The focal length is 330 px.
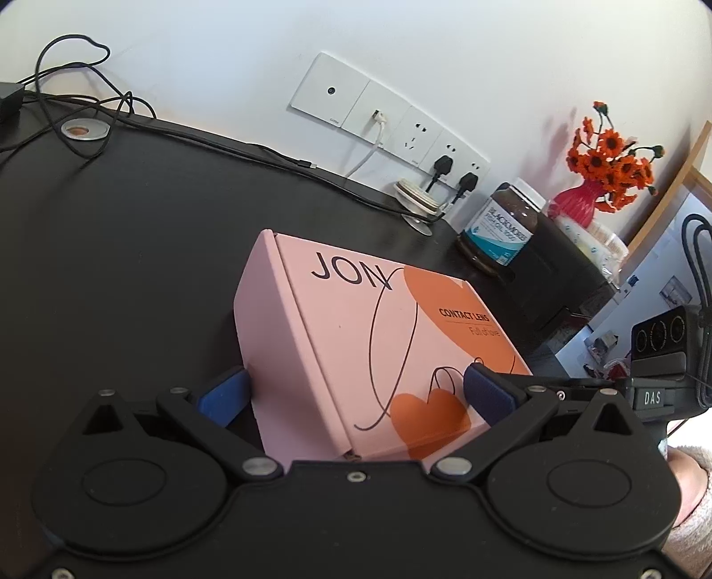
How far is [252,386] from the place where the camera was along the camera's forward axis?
5.53 inches

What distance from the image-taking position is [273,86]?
0.374m

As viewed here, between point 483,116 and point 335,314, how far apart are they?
0.572 metres

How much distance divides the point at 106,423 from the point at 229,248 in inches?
6.85

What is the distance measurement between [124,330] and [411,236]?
1.297 feet

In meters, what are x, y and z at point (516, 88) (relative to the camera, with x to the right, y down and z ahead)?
(0.310, -0.391, 0.504)

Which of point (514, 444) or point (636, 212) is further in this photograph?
point (636, 212)

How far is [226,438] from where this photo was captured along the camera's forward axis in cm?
6.9

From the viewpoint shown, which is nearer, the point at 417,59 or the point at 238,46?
the point at 238,46

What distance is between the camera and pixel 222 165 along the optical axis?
323 millimetres

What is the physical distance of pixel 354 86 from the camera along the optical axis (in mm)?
412

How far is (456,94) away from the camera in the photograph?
1.573ft

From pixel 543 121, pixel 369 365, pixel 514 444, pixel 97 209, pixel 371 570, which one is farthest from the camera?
pixel 543 121

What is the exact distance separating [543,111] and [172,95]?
69.7 cm

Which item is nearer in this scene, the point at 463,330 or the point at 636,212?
the point at 463,330

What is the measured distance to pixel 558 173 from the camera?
0.729 m

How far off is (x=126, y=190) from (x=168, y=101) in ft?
0.695

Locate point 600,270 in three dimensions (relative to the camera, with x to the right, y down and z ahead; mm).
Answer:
(407, -34, 444)

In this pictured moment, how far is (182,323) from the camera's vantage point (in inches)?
6.30

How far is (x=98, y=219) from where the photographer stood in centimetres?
16.9

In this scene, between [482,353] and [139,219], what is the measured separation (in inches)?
9.45

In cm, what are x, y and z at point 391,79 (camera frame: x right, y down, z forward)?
(5.3, -31.7, 42.5)

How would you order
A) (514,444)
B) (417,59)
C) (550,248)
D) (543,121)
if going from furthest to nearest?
(543,121) > (550,248) > (417,59) > (514,444)
